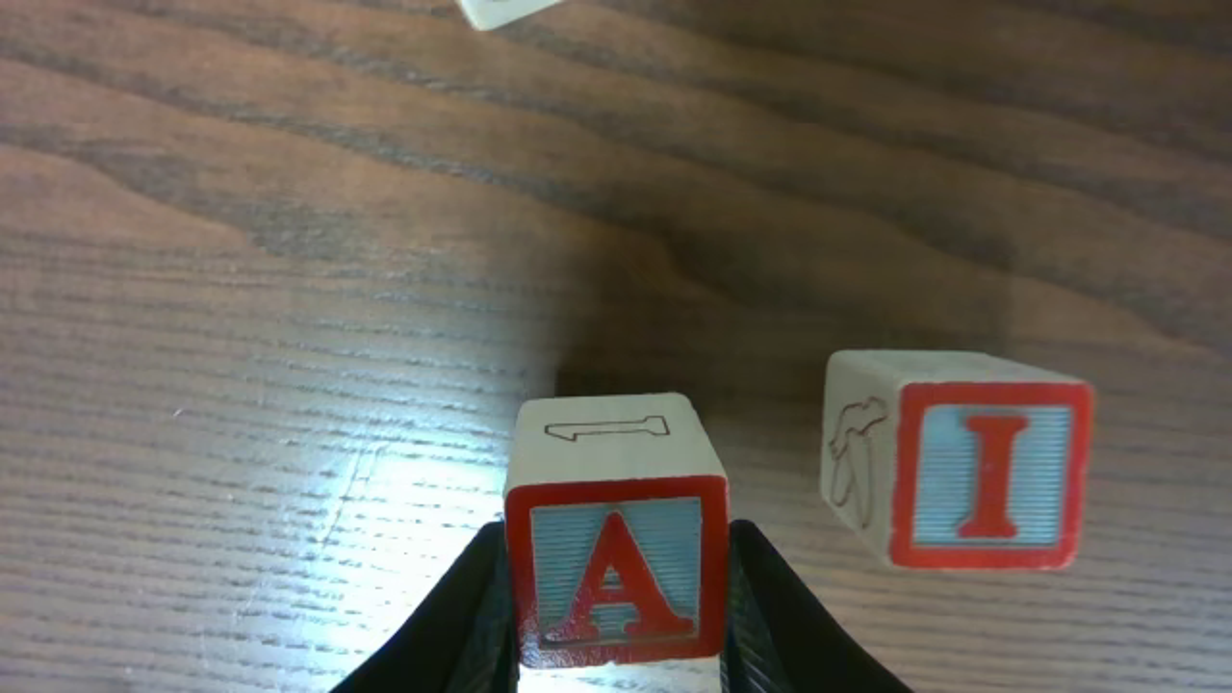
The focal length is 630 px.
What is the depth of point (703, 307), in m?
0.12
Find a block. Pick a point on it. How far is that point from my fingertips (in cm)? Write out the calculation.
Where the fingertips would meet: pixel (608, 572), depth ≈ 9.5 cm
Block: pixel (618, 480), depth ≈ 7.9 cm
Ahead = object depth - fingertip depth = 7.9 - 9.5 = -1.6 cm
Right of the fingertips ≈ 0.1 cm
Down from the fingertips ≈ -1.7 cm
Distance = sqrt(ahead^2 + right^2 + down^2) = sqrt((-1.6)^2 + 0.1^2 + (-1.7)^2) = 2.3 cm
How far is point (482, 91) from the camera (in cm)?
11.5
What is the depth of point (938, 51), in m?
0.12
